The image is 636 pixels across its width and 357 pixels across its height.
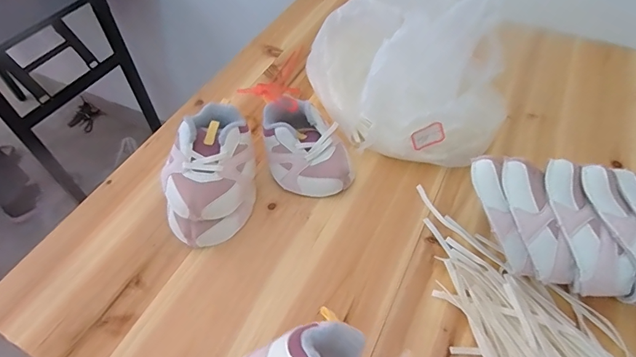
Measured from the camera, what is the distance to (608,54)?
0.655 metres

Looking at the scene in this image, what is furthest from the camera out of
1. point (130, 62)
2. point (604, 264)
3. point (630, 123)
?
point (130, 62)

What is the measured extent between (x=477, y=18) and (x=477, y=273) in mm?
278

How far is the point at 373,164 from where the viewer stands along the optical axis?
20.17 inches

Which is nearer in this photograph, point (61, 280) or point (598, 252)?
point (598, 252)

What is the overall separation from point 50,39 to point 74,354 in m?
0.951

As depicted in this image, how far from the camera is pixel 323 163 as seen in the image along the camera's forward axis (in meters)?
0.478

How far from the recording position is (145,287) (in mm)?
420

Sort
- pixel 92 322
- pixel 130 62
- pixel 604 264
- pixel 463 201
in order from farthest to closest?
1. pixel 130 62
2. pixel 463 201
3. pixel 92 322
4. pixel 604 264

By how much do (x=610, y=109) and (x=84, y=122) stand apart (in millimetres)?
1869

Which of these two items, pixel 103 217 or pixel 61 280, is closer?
pixel 61 280

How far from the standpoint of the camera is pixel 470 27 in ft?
1.484

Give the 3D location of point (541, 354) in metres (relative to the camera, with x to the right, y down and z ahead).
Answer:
(0.195, 0.154, 0.354)

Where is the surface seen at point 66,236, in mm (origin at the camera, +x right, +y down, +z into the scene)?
(-299, 69, 469)

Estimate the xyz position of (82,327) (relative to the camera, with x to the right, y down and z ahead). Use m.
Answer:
(-0.237, 0.149, 0.398)

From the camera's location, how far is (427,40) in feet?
1.508

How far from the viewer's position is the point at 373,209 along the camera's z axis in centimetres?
47.4

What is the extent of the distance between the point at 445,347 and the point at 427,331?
20 mm

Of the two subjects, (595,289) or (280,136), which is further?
(280,136)

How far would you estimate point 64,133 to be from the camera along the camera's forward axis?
174.2 centimetres

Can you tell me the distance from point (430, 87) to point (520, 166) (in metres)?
0.147

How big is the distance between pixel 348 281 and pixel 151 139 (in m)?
0.340

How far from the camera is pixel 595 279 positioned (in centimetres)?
34.4
